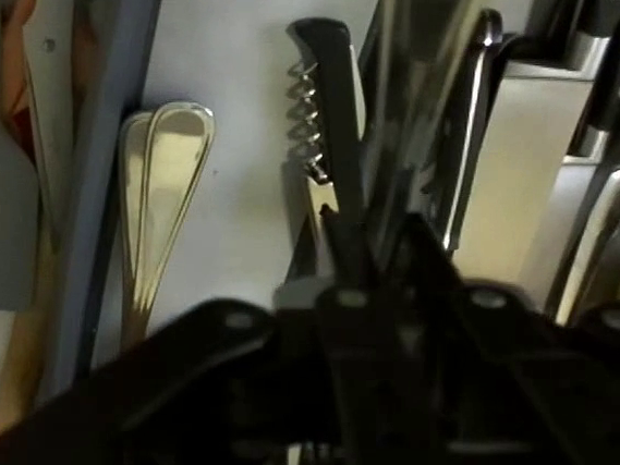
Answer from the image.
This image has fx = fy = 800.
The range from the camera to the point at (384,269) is 15 cm.
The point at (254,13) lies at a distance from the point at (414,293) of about 16 cm.
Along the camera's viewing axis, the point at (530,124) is 32 cm out.
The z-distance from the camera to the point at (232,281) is 36 cm.
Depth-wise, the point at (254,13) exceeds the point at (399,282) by 13 cm.
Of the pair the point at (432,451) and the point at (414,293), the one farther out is the point at (414,293).
